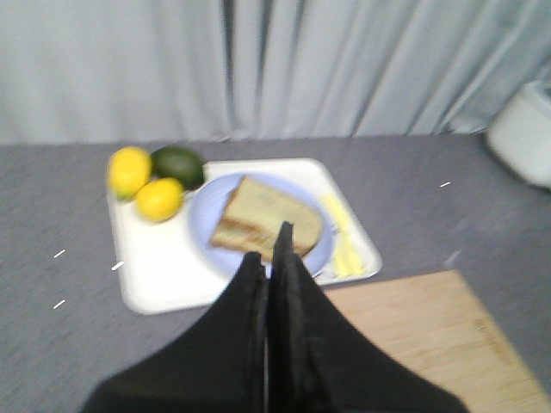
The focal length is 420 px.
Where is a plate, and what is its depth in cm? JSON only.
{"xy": [207, 204], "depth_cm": 68.9}
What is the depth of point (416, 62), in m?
0.84
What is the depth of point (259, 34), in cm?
67.6
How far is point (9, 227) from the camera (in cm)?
57.9
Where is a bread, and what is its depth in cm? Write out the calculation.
Position in the image: (256, 208)
Endpoints: (224, 208), (313, 247)
Size in the image = sqrt((313 - 224)^2 + (247 - 208)^2) = 97 px
Actual size: about 14.1 cm
Depth = focal length * actual size / size in the image = 420 * 14.1 / 97 = 61.1 cm
